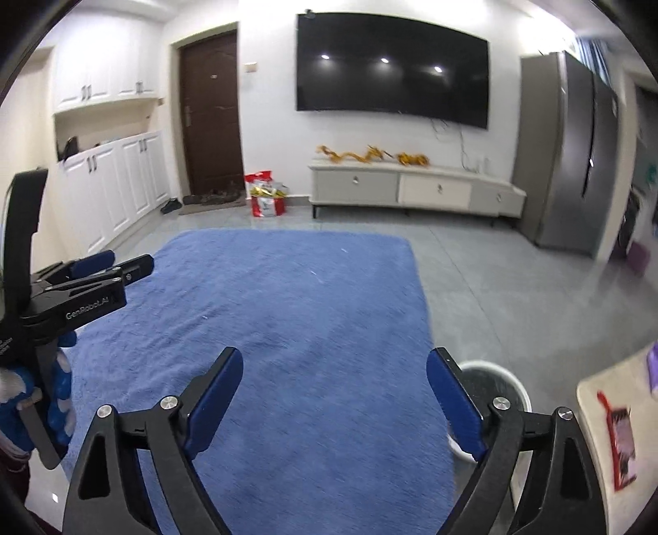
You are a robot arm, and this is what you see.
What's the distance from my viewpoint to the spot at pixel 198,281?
41.7 centimetres.
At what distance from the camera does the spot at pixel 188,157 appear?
237.5 centimetres.
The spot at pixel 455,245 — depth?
155.0 centimetres.
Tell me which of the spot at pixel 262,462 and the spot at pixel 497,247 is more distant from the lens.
The spot at pixel 497,247.
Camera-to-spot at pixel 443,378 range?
9.3 centimetres.
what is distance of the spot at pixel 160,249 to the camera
52.7 centimetres.
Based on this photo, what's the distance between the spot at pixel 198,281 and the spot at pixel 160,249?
23.4 centimetres.
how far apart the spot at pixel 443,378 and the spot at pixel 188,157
324.9 centimetres.
